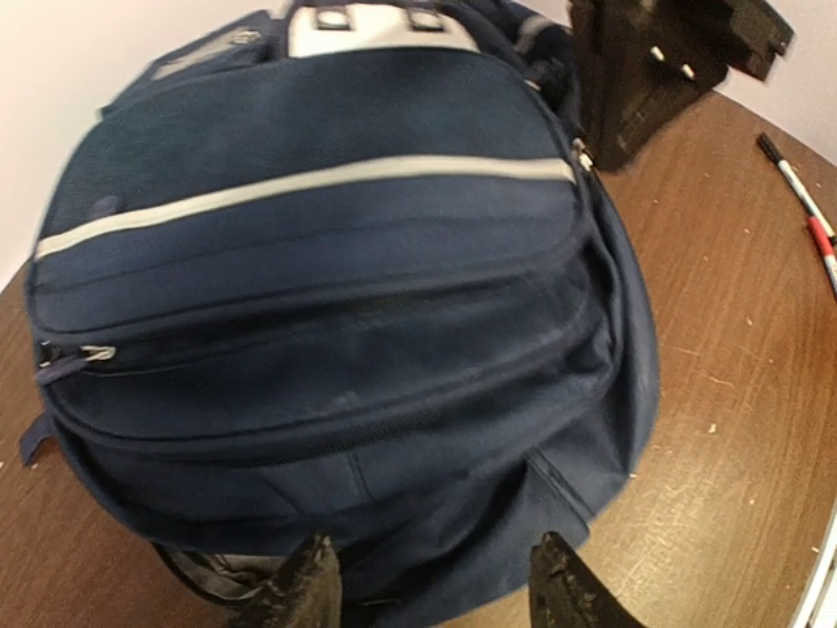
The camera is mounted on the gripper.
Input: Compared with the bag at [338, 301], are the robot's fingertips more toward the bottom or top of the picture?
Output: The robot's fingertips are nearer the bottom of the picture than the bag at [338, 301].
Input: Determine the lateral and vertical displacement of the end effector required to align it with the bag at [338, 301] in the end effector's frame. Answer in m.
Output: Move 0.030 m left and 0.038 m up.
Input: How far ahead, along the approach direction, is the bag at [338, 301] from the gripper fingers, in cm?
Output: 6.3 cm forward.
